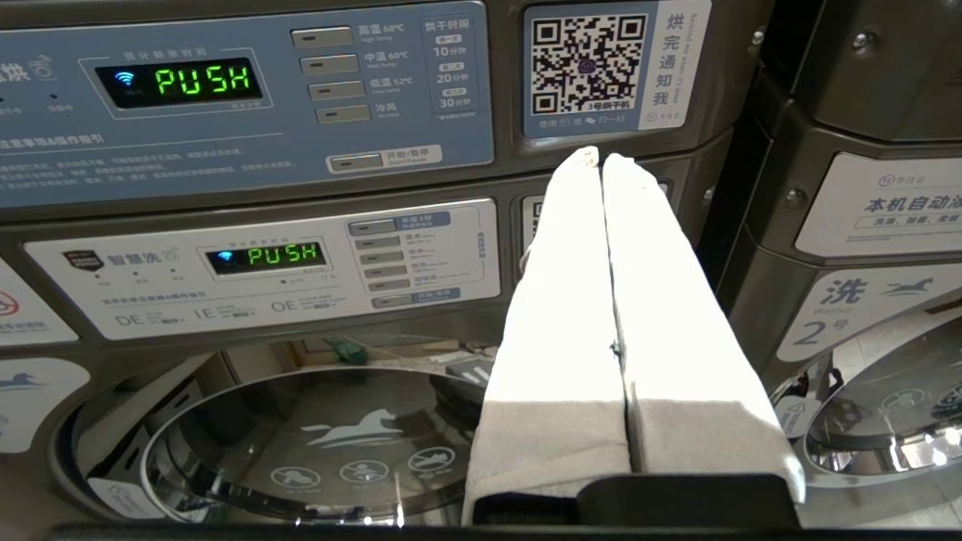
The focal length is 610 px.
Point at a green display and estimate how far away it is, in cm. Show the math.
Location: (203, 81)
Endpoints: (105, 88), (256, 77)
Apparent size = sqrt((256 - 105)^2 + (88 - 77)^2) = 151 px
True size: about 7.2 cm
Distance = focal length * true size / apparent size = 610 * 7.2 / 151 = 29.1 cm
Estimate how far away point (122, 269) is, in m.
0.388
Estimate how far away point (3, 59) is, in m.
0.278
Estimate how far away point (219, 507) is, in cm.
70.3
